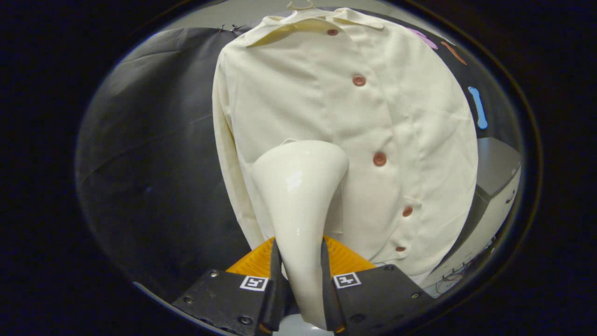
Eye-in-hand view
Prompt: Can you tell how far the spot at (262, 269) is from the camera? Use a full sentence.
Response: The spot at (262, 269) lies at roughly 7.7 cm from the camera.

Prompt: So how far away from us is the spot at (259, 255) in this picture? Use a full sentence.
Response: The spot at (259, 255) is at a depth of 9.4 cm.

Prompt: At what distance from the camera does the spot at (327, 257) appear? Use a full sentence.
Response: The spot at (327, 257) sits 9.2 cm from the camera.

Prompt: What's the camera's distance to the spot at (350, 269)? Use a full sentence.
Response: The camera is separated from the spot at (350, 269) by 7.5 cm.

Prompt: Need depth of the spot at (347, 267) from the camera. Use a full sentence.
Response: Looking through the camera, the spot at (347, 267) is about 7.8 cm away.

Prompt: The spot at (262, 269) and the spot at (259, 255): distance? Use a full sentence.
Response: A string stretched from the spot at (262, 269) to the spot at (259, 255) would measure 1.8 cm.

